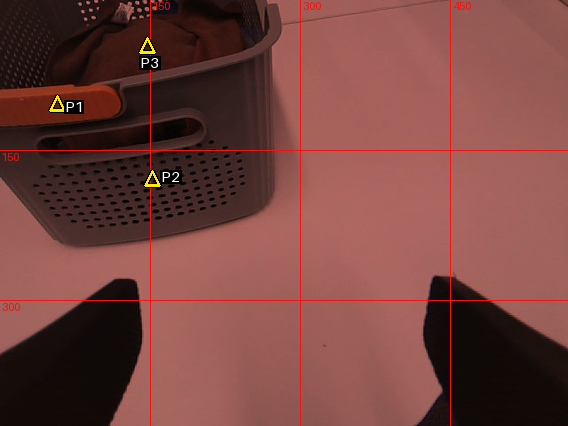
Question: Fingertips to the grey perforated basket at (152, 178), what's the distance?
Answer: roughly 27 cm

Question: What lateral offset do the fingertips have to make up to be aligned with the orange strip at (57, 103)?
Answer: Best guess: 14 cm to the left.

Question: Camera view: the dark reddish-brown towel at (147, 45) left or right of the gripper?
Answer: The answer is left.

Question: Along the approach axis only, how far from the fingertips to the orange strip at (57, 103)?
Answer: I'd say 18 cm.

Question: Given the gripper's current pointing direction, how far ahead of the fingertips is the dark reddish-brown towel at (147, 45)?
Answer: 34 cm.

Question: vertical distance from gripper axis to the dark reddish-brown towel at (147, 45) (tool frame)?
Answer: Target offset 6 cm up.

